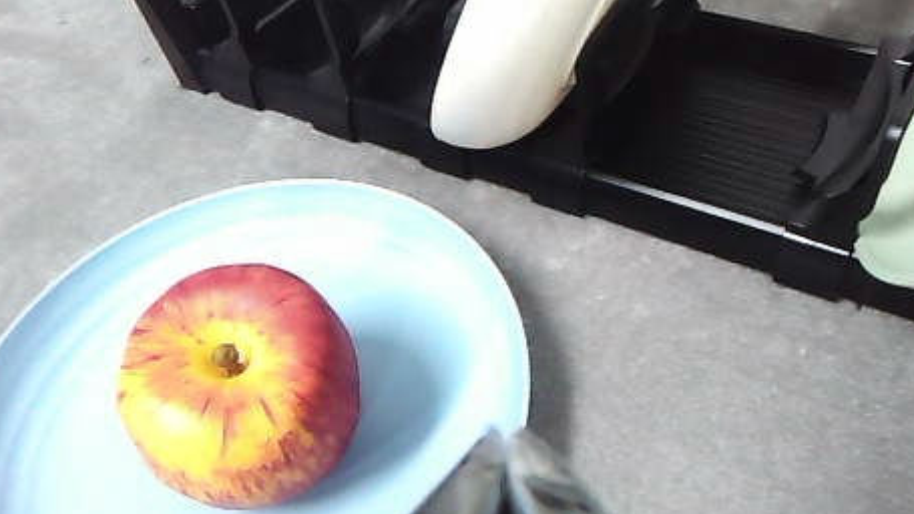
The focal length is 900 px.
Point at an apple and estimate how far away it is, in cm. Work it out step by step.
Position in the image: (238, 400)
Opposite edges: (238, 266), (238, 506)
Apparent span = 506 - 266 = 240 px
Actual span: about 7.0 cm
Distance from the camera = focal length * actual span / apparent span = 900 * 7.0 / 240 = 26.2 cm
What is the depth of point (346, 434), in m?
0.275
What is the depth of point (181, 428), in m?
0.246
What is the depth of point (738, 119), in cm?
37.3
